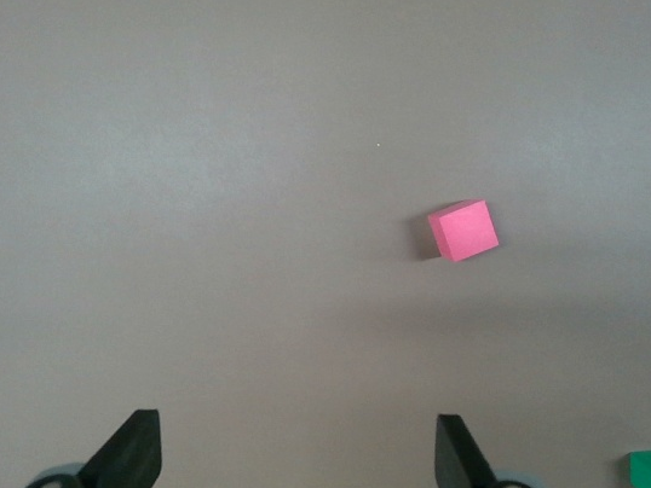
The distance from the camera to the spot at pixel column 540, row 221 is 62.7 centimeters.
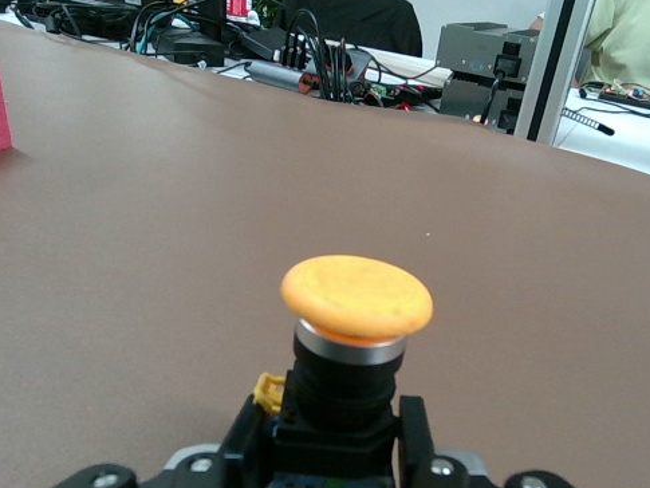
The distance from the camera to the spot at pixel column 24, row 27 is 96.1 centimeters.
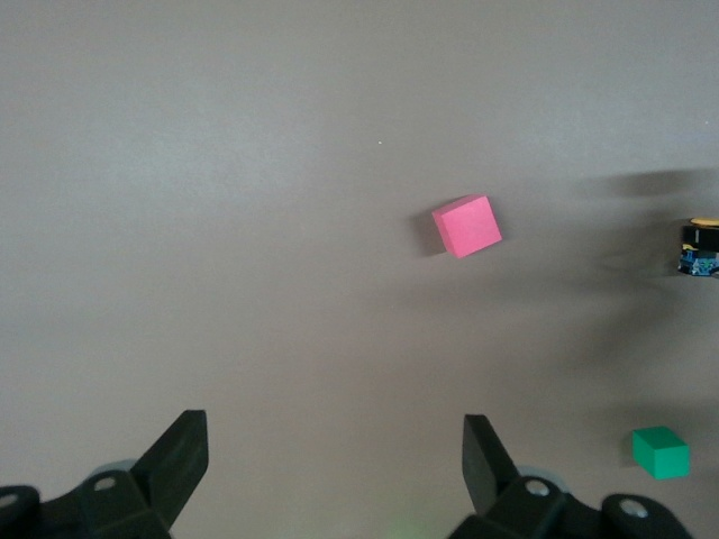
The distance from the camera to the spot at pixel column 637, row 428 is 66.1 centimeters.
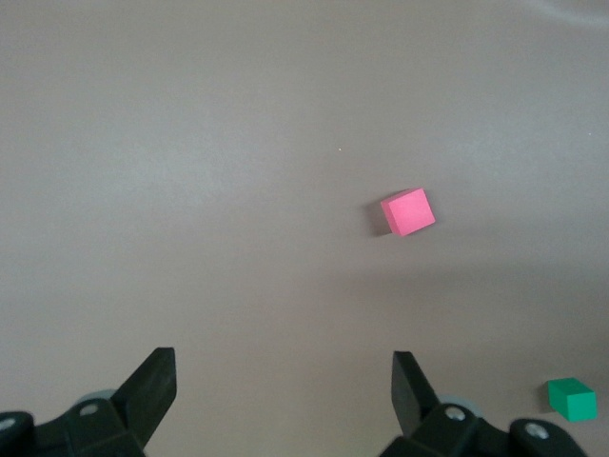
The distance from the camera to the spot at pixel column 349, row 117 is 62.4 centimeters.
